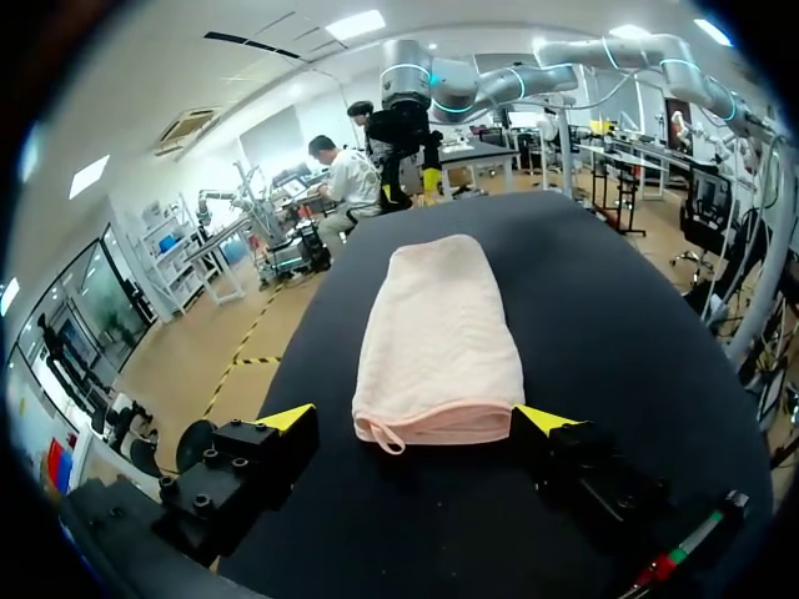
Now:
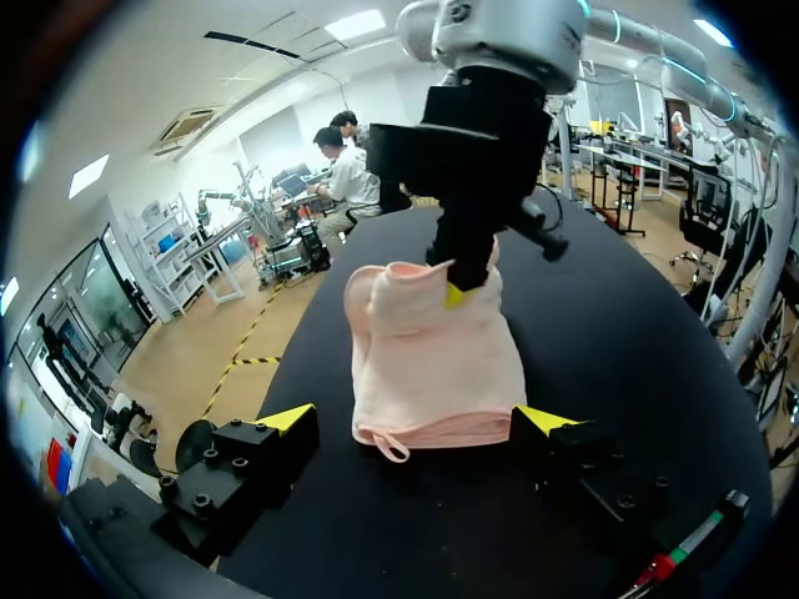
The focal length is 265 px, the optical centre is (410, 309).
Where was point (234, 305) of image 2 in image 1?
[234, 305]
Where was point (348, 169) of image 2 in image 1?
[345, 169]
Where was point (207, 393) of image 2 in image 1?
[208, 393]
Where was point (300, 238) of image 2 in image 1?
[300, 238]
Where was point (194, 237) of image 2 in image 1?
[194, 237]
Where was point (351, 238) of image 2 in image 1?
[352, 238]
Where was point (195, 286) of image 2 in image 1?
[195, 286]
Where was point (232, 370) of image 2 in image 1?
[233, 370]
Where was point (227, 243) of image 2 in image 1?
[228, 244]
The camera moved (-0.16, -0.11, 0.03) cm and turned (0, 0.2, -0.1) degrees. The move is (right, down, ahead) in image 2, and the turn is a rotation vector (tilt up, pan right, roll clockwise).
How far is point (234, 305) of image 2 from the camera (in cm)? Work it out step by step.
In image 1: (234, 305)
Lens distortion: too large to triangulate
Estimated depth ~ 246.0 cm
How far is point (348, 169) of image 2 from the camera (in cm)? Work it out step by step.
In image 1: (345, 169)
Lens distortion: too large to triangulate
Estimated depth ~ 166.3 cm
